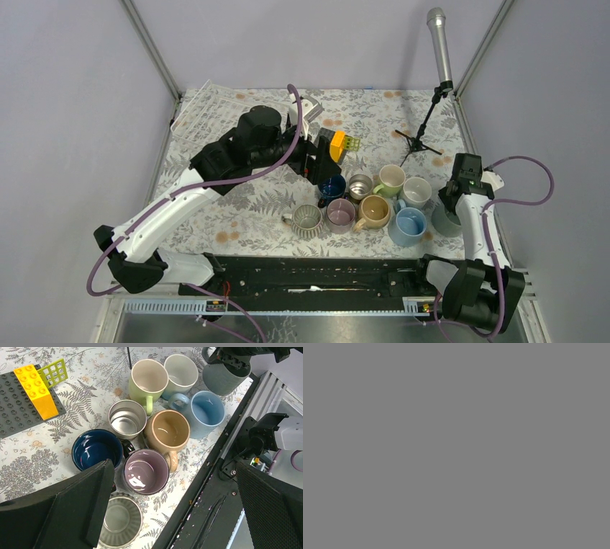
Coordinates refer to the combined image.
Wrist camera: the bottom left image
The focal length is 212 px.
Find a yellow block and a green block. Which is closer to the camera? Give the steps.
Yellow block: pixel (36, 390), depth ~ 35.9 cm
Green block: pixel (53, 371), depth ~ 41.9 cm
Depths: 35.9 < 41.9
Closer to the camera: yellow block
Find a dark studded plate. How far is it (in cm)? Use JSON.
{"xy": [2, 405], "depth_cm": 42.2}
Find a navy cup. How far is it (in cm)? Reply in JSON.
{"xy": [96, 449], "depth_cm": 45.5}
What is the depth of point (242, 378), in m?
0.502
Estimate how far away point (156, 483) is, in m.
0.449
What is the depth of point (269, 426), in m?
0.461
